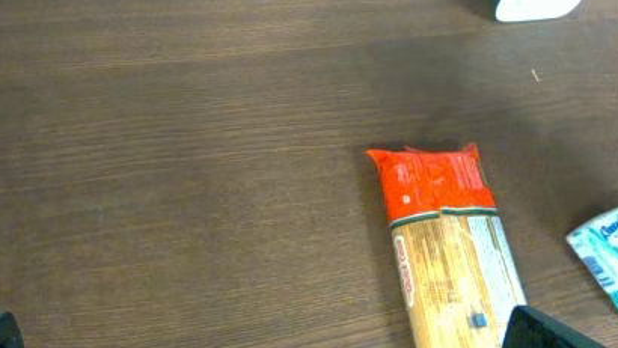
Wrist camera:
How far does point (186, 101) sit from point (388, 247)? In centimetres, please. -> 20.8
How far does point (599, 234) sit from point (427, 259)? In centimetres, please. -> 14.2
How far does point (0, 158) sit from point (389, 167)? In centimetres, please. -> 31.1
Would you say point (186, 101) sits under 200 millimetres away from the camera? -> Nope
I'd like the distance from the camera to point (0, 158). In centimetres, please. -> 37.2
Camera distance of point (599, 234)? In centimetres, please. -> 39.1
